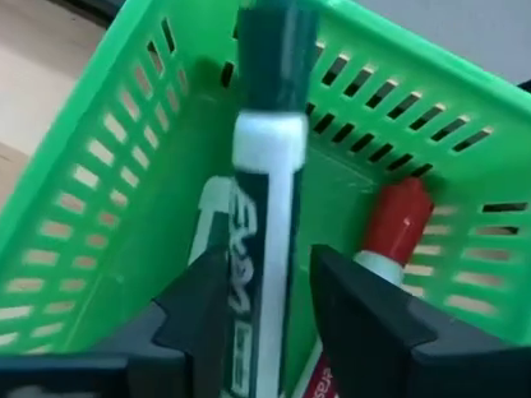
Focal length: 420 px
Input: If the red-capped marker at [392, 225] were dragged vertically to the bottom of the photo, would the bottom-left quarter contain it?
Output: no
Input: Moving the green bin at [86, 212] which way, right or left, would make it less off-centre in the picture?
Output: right
